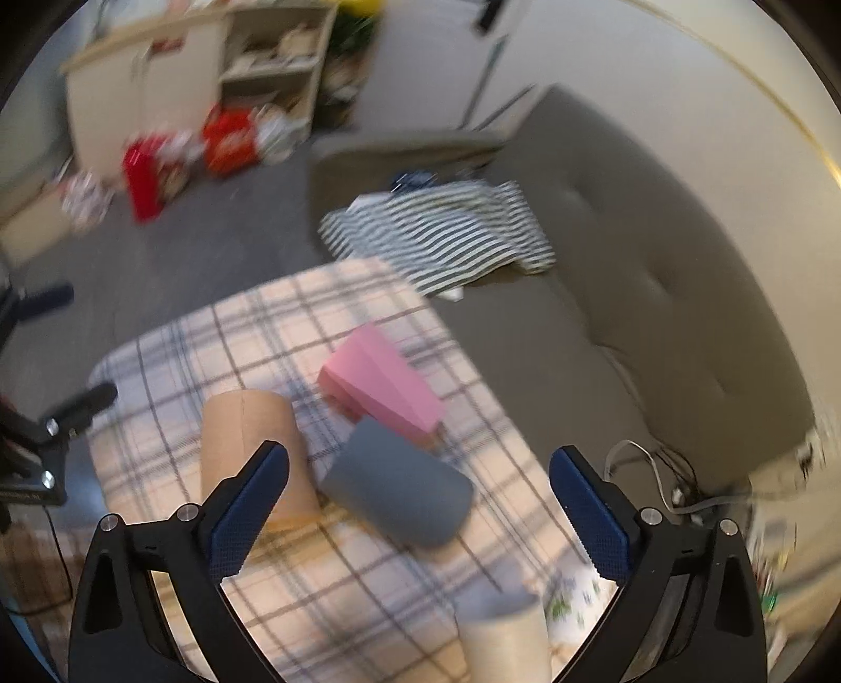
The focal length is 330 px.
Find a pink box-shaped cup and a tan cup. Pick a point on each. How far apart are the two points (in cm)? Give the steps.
Pink box-shaped cup: pixel (366, 375), depth ≈ 24.2 cm
Tan cup: pixel (243, 418), depth ≈ 18.0 cm
Offset across the image ≈ 7.5 cm
Depth offset = 24.2 - 18.0 = 6.2 cm
Straight-line distance = √(offset across the image² + depth offset²) = √(7.5² + 6.2²) = 9.7 cm
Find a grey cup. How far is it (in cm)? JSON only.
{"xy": [416, 499], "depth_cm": 19.8}
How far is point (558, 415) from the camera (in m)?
0.613
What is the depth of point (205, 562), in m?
0.050
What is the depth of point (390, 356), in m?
0.255
